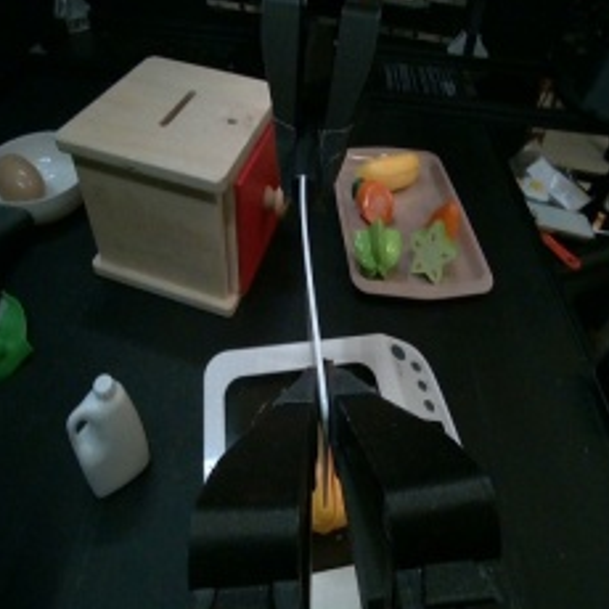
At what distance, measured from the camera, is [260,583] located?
70 millimetres

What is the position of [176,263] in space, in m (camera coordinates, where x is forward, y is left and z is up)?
(0.389, 0.121, 0.029)

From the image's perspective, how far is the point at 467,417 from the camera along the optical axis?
345mm

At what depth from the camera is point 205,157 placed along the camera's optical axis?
339mm

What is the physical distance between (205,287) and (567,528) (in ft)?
1.09

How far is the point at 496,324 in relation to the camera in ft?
1.35

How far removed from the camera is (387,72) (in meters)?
0.80

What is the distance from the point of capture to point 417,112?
706 mm

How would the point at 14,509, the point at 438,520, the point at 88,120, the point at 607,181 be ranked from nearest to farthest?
the point at 438,520 < the point at 14,509 < the point at 88,120 < the point at 607,181

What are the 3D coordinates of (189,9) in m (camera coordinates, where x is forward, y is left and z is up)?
(0.892, 0.248, 0.476)

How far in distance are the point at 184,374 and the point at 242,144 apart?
0.515 ft

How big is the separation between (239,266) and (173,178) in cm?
8.6

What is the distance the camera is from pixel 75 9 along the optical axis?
2.717ft

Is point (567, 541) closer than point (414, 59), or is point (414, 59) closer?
point (567, 541)

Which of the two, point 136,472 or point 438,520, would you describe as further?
point 136,472

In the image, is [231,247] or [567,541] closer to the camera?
[567,541]

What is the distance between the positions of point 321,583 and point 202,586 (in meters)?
0.20

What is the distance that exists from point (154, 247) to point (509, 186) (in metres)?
0.47

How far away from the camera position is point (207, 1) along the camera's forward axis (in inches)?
34.88

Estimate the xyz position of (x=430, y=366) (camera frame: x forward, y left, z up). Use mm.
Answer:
(375, -115, -43)

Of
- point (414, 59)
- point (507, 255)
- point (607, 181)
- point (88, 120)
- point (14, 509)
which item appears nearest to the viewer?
point (14, 509)

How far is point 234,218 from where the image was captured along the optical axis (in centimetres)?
35.6

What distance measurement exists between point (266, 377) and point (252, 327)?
0.239ft
